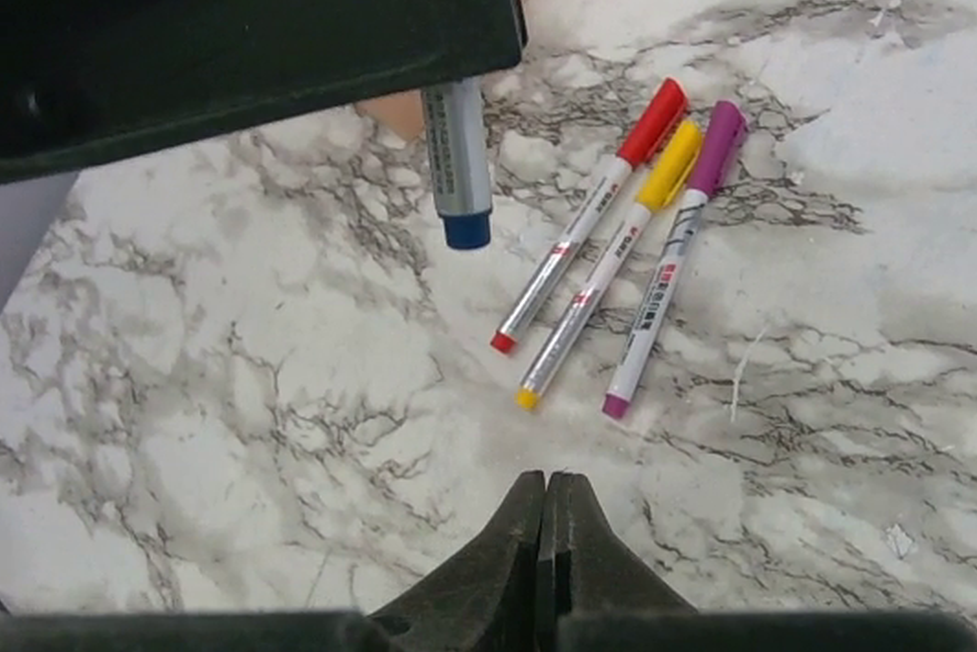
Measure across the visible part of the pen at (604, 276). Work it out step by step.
Real size ≈ 13.9 cm
Endpoints: (525, 406), (697, 128)
Apparent size = √((697 − 525)² + (406 − 128)²) = 327 px
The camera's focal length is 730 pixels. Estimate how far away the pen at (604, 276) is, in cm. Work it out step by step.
Depth = focal length × real size ÷ apparent size = 730 × 13.9 ÷ 327 = 31.0 cm
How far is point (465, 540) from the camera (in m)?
0.311
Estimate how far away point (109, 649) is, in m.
0.033
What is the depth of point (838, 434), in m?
0.258
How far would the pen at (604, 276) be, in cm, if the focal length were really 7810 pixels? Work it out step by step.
Depth = focal length × real size ÷ apparent size = 7810 × 13.9 ÷ 327 = 332.0 cm
